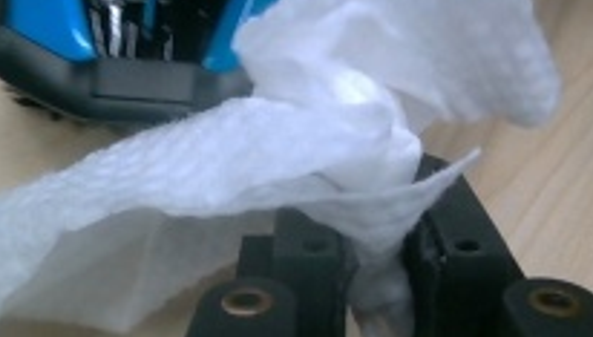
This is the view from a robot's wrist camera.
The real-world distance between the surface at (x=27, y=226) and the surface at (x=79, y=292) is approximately 17 mm.
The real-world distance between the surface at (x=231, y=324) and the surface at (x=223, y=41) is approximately 70 mm.
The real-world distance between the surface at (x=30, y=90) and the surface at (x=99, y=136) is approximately 35 mm.
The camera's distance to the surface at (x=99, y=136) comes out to 139 mm.
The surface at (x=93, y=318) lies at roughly 108 mm from the camera.
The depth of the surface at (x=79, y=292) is 98 mm.
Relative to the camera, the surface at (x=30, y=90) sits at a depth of 105 mm.
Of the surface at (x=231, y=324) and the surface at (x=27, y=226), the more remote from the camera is the surface at (x=27, y=226).
